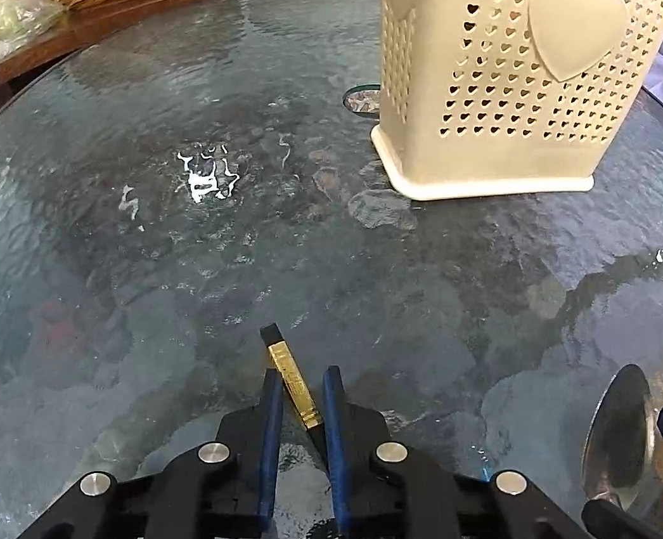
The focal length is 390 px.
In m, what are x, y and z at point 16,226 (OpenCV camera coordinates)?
(-0.189, -0.027, 0.177)

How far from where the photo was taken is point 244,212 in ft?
0.594

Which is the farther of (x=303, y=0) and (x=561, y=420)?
(x=303, y=0)

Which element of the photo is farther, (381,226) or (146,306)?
(381,226)

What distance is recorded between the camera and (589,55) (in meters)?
0.121

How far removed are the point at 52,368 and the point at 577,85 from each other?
0.871 feet

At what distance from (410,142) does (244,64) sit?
0.193 m

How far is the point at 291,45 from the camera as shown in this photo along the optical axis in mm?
304

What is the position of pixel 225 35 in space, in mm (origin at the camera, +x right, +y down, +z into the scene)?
(-102, -235, 328)

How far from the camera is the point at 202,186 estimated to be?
0.631ft

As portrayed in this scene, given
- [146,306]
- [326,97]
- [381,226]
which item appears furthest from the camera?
[326,97]

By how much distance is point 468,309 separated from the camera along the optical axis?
153mm

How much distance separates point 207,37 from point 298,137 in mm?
220

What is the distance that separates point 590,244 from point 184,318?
0.203 m

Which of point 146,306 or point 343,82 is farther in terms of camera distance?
point 343,82

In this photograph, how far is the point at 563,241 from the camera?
0.176m

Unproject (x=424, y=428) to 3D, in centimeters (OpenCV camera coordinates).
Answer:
(3.3, 5.5, 12.4)

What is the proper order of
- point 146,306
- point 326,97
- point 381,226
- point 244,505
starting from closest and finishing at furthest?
point 244,505 → point 146,306 → point 381,226 → point 326,97

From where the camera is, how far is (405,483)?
0.069 metres

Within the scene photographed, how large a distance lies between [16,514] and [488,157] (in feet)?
0.856

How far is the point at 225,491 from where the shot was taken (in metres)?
0.069

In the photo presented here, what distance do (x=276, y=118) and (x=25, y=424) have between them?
8.53 inches

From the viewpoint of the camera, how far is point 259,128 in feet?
0.733
